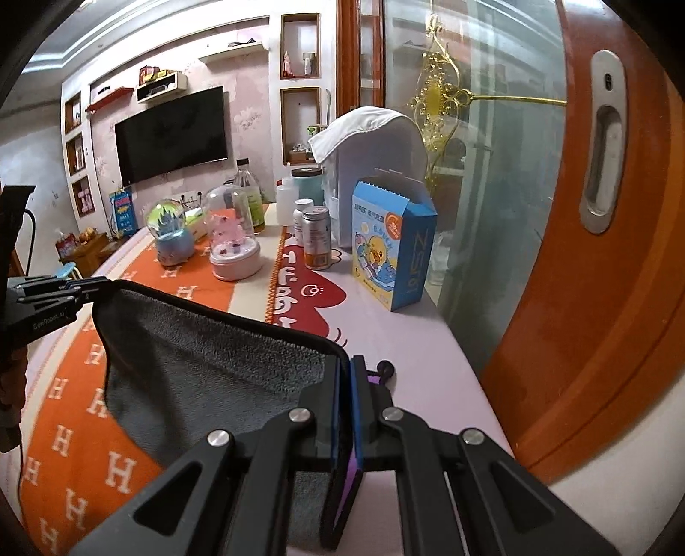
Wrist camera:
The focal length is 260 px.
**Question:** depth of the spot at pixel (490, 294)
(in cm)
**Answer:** 44.8 cm.

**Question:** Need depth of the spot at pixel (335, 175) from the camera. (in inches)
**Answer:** 18.3 in.

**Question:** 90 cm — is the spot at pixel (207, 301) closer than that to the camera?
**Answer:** Yes.

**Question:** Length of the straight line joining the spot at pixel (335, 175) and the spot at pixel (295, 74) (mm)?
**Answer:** 1714 mm.

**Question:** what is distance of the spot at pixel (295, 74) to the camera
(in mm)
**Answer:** 1406 mm.

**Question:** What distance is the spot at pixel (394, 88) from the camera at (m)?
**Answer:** 0.511 m.

